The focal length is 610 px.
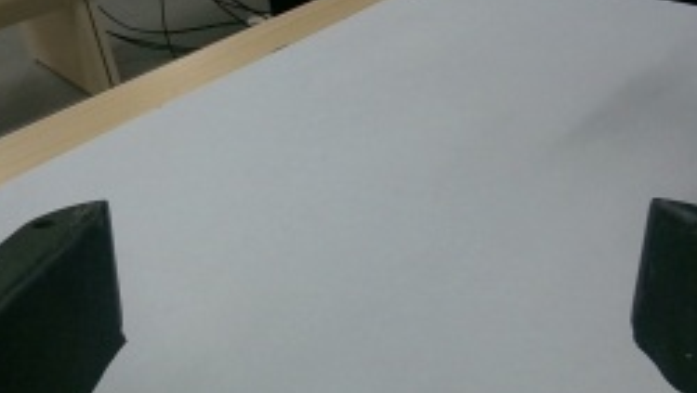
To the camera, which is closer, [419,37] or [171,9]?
[419,37]

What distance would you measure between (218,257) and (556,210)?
182 mm

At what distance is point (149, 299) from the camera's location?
0.289 meters

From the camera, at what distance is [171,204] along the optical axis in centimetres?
34.8

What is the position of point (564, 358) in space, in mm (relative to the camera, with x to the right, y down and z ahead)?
(90, 68, 257)

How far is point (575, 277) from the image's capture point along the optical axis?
29.3 centimetres

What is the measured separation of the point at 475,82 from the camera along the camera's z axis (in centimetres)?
44.8

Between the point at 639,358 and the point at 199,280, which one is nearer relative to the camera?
the point at 639,358

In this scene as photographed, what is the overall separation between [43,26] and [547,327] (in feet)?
6.557

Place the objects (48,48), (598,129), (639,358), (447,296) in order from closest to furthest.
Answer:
(639,358) < (447,296) < (598,129) < (48,48)

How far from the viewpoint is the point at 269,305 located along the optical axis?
28.5 centimetres

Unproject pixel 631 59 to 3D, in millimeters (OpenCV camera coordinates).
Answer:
(214, -104, 461)

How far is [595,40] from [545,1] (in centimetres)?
8.9

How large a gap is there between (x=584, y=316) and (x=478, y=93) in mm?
207

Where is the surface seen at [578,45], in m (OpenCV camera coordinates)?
(0.183, -0.120, 0.484)

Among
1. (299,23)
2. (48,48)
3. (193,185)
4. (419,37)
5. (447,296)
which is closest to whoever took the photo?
(447,296)

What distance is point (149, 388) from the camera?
0.818ft

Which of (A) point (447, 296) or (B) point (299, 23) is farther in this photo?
(B) point (299, 23)

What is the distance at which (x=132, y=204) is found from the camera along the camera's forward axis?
0.349 m

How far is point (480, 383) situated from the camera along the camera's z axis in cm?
24.8

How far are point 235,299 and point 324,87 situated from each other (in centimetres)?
21.3

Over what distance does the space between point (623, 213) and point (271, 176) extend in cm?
19.8

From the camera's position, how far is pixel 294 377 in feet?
0.830
